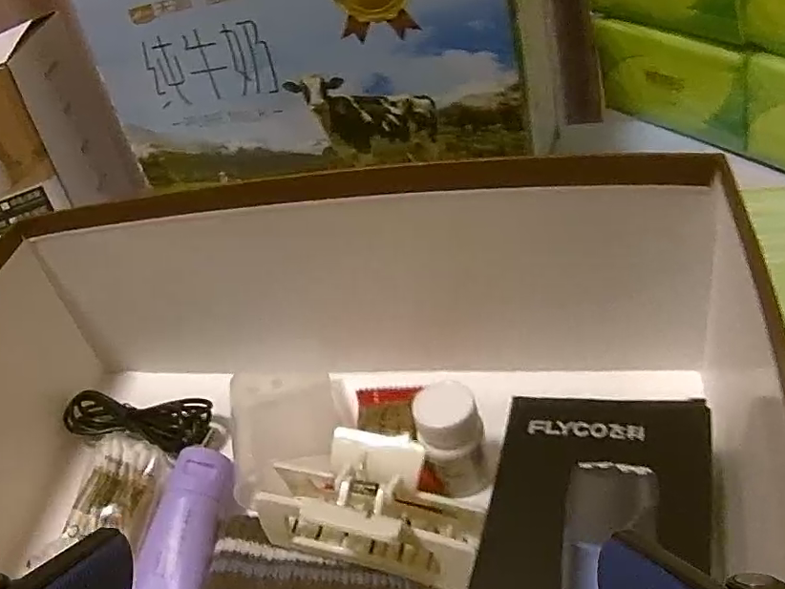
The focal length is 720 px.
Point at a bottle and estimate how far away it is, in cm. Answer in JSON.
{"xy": [444, 412], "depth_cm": 27.5}
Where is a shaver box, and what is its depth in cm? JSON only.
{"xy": [587, 469], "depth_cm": 24.1}
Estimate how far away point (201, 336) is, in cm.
37.2
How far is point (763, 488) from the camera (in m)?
0.187
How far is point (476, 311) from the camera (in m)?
0.318
